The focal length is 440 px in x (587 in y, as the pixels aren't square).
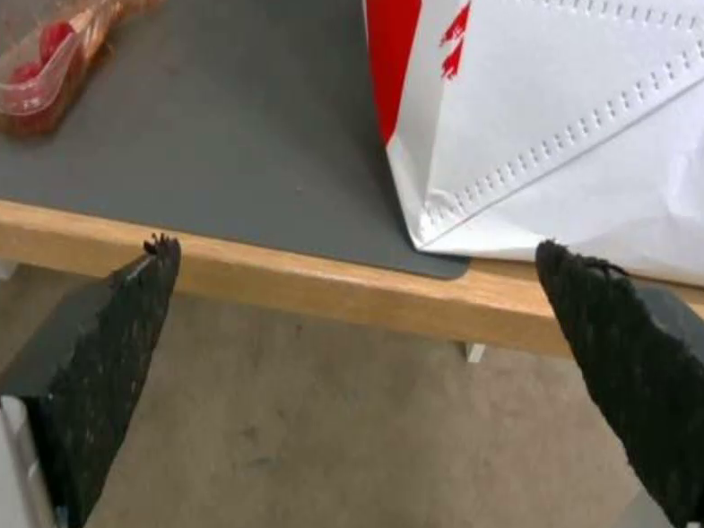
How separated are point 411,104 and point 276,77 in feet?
0.494

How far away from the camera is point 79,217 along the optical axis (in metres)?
0.228

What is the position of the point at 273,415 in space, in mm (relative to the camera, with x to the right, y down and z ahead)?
(-179, 260, 994)

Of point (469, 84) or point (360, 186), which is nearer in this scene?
point (469, 84)

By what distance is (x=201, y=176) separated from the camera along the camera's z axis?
250 millimetres

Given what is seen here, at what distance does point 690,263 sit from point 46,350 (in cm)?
24.6

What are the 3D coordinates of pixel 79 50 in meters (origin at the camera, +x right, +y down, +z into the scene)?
(-0.178, -0.104, 0.270)

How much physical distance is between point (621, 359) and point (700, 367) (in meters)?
0.017

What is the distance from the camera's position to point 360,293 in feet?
0.696

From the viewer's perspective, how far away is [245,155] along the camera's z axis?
0.864 feet

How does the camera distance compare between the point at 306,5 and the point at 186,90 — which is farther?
the point at 306,5

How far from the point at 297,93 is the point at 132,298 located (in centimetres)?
23.1

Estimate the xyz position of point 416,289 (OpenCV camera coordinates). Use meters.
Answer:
(0.031, 0.009, 0.210)

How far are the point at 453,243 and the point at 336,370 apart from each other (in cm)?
91.3

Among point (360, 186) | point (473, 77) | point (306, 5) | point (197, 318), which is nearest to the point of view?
point (473, 77)

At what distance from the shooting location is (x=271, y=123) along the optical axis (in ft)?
0.936

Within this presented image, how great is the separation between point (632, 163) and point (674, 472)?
12.7 cm

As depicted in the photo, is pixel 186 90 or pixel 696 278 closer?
pixel 696 278

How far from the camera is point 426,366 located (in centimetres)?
116.2

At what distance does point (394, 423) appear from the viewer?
103.5cm

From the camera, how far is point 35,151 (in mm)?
254

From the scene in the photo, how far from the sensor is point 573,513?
973 millimetres

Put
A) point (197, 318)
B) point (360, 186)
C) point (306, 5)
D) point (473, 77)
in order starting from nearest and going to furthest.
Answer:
point (473, 77), point (360, 186), point (306, 5), point (197, 318)
